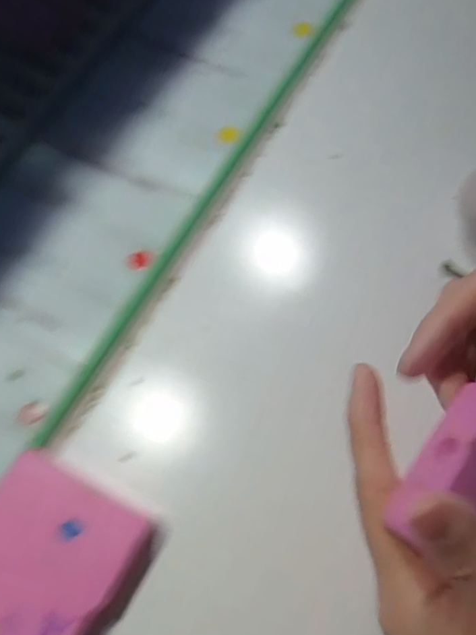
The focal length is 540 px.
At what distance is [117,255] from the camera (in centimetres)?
31.0

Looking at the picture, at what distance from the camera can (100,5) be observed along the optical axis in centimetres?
39.4

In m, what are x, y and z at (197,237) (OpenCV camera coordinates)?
(-0.021, -0.046, 0.320)

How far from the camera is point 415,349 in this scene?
0.17 m

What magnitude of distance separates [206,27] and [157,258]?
0.17m

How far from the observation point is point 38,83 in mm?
384

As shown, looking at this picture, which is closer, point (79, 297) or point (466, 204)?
point (466, 204)

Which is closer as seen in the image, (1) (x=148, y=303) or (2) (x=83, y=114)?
(1) (x=148, y=303)

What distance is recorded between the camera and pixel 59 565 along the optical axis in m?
0.24

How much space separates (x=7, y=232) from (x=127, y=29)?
164 millimetres

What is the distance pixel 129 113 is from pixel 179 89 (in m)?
0.04

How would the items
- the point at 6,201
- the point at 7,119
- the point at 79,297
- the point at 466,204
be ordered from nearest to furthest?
the point at 466,204, the point at 79,297, the point at 6,201, the point at 7,119

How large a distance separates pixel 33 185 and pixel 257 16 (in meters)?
0.18

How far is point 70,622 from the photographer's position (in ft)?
0.76

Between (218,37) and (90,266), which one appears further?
(218,37)

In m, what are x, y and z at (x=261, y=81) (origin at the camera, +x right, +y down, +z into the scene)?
(0.017, -0.149, 0.349)

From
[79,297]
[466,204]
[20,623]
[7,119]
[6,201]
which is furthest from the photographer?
[7,119]

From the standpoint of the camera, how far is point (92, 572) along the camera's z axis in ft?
0.78

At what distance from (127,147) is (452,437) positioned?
10.41 inches

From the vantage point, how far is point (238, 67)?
35.4 centimetres

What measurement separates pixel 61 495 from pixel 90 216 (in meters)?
0.15

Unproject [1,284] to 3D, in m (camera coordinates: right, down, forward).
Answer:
(-0.126, -0.017, 0.316)

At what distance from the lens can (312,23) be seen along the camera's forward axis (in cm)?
35.8
